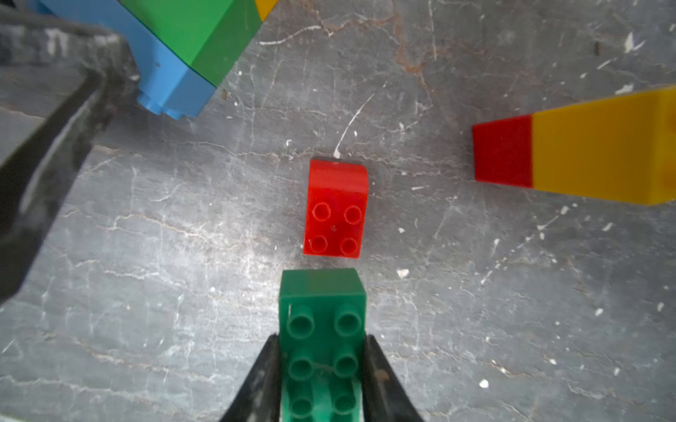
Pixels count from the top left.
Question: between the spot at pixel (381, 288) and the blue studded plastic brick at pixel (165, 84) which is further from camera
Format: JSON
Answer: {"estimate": "spot at pixel (381, 288)"}

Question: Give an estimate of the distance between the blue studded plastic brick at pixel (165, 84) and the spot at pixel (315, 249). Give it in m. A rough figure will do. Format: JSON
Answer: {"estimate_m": 0.09}

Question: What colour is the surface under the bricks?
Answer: Grey with pale, crack-like veins

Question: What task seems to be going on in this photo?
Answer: The gripper seems to be stacking or assembling toy building bricks.

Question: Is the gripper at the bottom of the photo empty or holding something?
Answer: Holding something

